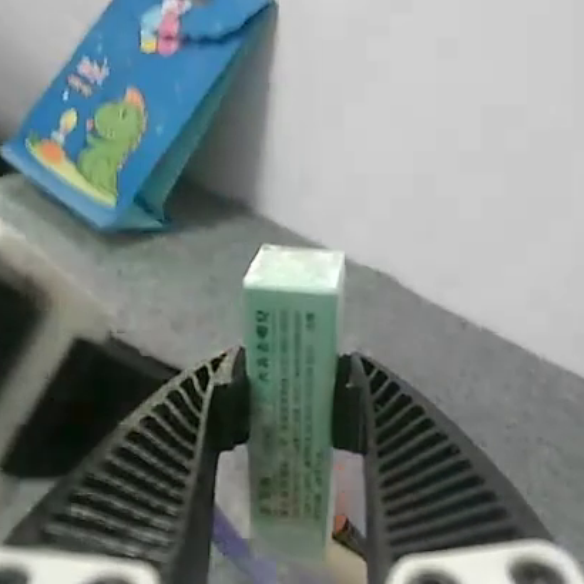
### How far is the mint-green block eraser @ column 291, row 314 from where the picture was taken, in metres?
It's 0.11 m away.

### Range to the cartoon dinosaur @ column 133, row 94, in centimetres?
Around 63 cm.

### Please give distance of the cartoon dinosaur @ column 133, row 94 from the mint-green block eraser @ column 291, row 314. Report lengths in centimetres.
57 cm or so.

